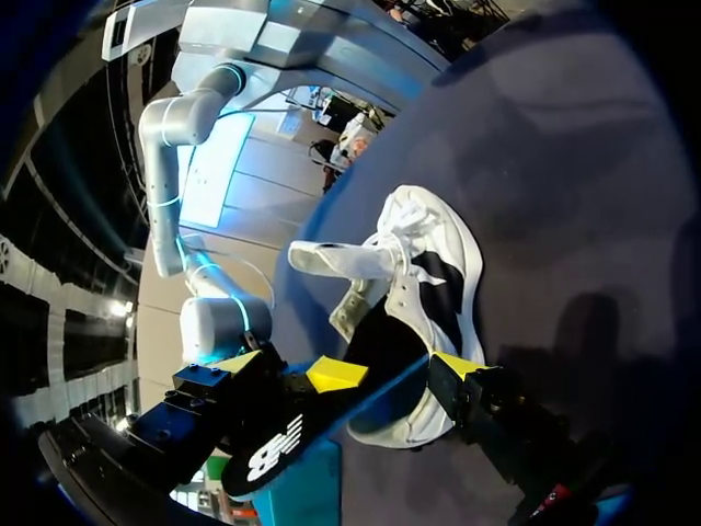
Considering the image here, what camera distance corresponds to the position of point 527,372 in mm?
141

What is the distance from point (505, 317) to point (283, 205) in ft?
8.492

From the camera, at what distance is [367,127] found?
2035 millimetres

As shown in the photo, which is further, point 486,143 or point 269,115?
point 269,115

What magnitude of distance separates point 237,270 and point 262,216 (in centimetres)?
60.3

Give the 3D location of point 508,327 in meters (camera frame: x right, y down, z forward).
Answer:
(0.148, 0.054, 0.171)

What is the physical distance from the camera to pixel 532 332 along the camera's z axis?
14.8 cm

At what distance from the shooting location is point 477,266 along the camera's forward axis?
0.205 m

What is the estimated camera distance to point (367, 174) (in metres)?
0.474

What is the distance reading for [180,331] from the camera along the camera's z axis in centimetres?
172.0

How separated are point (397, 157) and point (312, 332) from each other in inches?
17.06

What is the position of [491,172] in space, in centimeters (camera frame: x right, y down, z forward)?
(16.4, -11.0, 21.3)

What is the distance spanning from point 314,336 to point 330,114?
250.7 centimetres

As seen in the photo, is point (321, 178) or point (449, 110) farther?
point (321, 178)

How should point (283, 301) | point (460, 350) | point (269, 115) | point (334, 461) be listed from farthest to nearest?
point (269, 115)
point (283, 301)
point (334, 461)
point (460, 350)

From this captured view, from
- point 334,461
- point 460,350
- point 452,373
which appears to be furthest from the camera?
point 334,461

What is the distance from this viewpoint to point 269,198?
2.405m

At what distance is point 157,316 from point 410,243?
7.798 feet

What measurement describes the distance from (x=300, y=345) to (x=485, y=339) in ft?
1.656

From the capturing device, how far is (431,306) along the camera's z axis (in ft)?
0.565

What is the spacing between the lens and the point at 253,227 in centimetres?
216.7

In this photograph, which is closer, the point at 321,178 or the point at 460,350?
the point at 460,350

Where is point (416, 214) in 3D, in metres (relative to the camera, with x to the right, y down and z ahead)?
(0.067, -0.053, 0.215)
